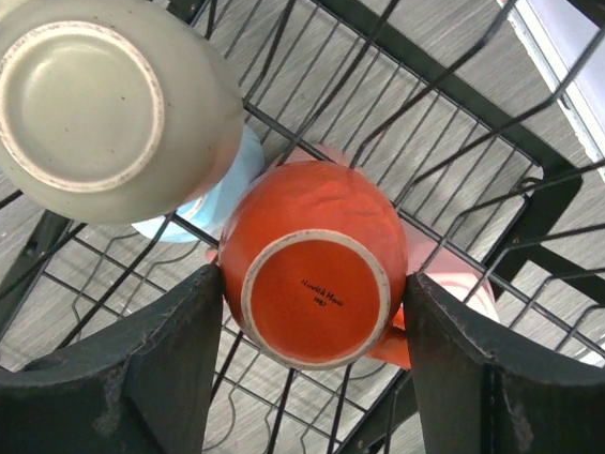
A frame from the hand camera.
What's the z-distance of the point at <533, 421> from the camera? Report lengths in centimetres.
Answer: Approx. 5.5 cm.
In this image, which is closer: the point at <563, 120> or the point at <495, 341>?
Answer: The point at <495, 341>.
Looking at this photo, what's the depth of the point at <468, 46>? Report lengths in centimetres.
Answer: Approx. 34.1 cm.
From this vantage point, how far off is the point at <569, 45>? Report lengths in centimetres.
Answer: Approx. 33.7 cm.
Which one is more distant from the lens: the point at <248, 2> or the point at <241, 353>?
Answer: The point at <241, 353>.
